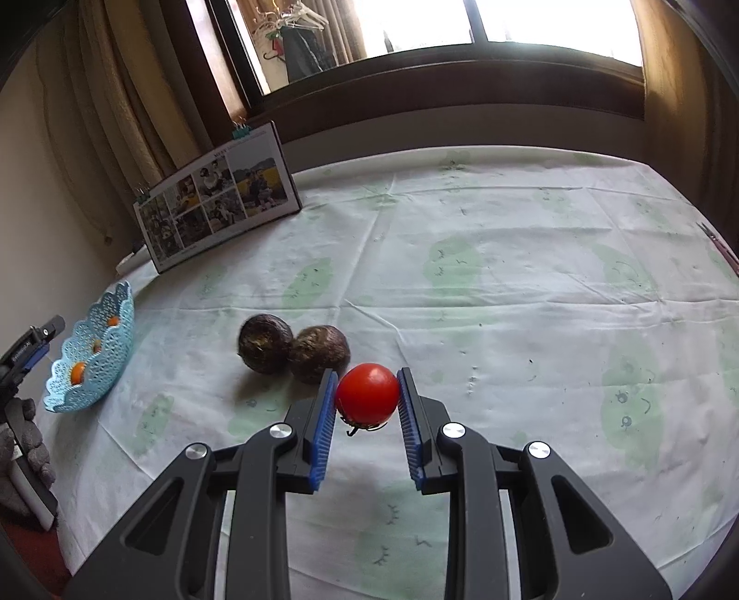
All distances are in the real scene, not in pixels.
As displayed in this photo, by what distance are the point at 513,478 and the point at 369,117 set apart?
746mm

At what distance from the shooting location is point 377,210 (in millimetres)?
310

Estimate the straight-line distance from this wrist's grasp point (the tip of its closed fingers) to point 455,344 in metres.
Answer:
0.062

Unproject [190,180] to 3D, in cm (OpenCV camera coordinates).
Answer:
(-27.4, -19.2, 34.7)

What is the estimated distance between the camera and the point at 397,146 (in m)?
0.621

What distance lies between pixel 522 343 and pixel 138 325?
43.6cm

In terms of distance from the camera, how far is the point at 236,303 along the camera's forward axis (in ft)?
0.847

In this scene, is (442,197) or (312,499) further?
(442,197)

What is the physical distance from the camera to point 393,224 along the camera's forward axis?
27.9cm

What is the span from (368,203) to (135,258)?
1.891ft

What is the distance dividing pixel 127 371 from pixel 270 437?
0.985ft

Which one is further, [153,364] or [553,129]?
[553,129]

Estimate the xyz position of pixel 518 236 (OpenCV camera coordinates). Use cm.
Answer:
(13.1, -5.9, 21.6)

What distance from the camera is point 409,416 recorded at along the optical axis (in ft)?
0.289

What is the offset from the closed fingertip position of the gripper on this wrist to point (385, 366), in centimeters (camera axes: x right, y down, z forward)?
(1.0, 0.0, 3.7)

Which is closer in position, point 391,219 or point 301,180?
point 391,219

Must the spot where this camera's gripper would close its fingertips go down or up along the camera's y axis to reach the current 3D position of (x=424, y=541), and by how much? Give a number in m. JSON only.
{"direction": "down", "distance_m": 0.068}

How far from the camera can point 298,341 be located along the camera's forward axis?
0.552ft

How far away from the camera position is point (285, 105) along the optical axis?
1.995 ft

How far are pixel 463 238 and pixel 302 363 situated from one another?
0.554 feet

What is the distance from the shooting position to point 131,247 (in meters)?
0.767

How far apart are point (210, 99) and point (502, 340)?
3.149 feet

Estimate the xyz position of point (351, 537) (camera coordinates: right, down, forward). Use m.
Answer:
(-0.007, 0.109, 0.099)

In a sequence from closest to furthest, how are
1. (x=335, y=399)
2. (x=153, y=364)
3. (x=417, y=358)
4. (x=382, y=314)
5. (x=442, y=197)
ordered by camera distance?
(x=335, y=399)
(x=417, y=358)
(x=382, y=314)
(x=153, y=364)
(x=442, y=197)

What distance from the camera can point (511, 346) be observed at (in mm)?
149

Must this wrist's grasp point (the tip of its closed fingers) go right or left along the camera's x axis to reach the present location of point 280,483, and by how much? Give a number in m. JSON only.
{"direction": "left", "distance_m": 0.025}

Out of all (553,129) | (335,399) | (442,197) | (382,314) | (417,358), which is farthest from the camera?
(553,129)
